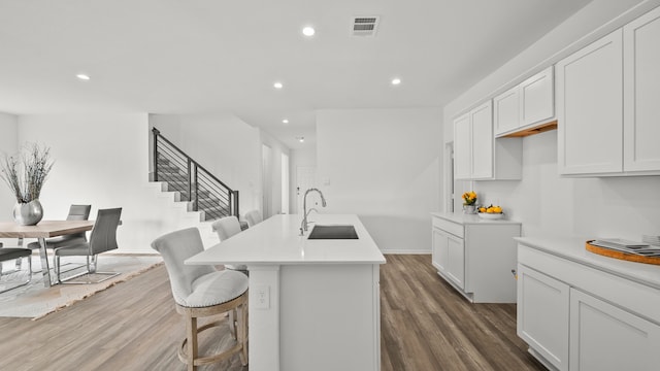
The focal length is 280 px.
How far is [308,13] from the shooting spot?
7.43 feet

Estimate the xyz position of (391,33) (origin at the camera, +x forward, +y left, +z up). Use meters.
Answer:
(2.55, -0.56, 1.39)

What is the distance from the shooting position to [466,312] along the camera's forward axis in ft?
8.91

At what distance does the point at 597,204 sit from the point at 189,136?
761cm

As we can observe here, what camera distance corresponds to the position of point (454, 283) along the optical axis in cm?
326

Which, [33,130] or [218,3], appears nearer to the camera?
[218,3]

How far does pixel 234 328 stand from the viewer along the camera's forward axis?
2244 mm

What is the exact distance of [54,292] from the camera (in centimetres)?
334

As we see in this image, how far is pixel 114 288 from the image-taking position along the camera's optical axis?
3.46 meters

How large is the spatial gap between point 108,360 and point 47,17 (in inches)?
108

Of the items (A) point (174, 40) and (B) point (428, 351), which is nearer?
(B) point (428, 351)

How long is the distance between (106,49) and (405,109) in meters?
4.25

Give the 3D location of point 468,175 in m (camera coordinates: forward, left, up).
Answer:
(3.52, -1.75, 0.12)

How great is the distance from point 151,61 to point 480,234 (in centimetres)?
406

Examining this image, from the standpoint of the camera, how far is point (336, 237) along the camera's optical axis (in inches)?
89.7

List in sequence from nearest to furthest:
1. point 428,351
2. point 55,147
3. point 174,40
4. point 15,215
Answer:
point 428,351 < point 174,40 < point 15,215 < point 55,147

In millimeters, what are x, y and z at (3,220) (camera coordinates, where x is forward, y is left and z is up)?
(5242, 6149, -651)

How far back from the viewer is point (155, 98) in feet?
14.5

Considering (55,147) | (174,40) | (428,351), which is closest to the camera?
(428,351)

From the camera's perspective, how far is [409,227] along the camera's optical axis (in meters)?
5.02

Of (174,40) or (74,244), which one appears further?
(74,244)

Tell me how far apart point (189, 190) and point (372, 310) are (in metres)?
5.04

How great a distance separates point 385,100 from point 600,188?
309 cm
